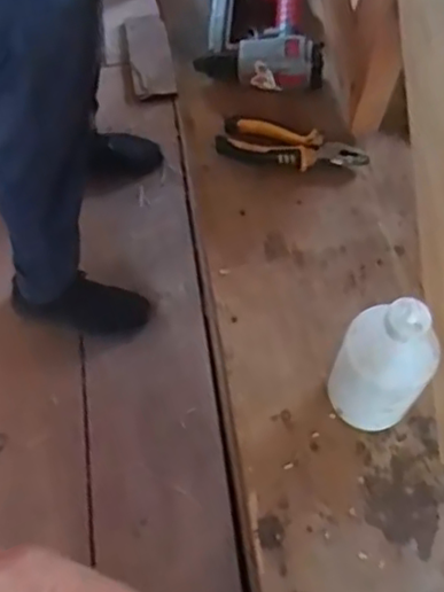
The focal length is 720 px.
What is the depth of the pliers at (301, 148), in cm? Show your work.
Opposite edges: (217, 134), (369, 162)
Real size across the line of sight ≈ 16.8 cm
Size in pixels = sqrt((369 - 217)^2 + (162 - 134)^2) = 155 px
Distance = focal length * real size / size in pixels = 720 * 16.8 / 155 = 78.0 cm
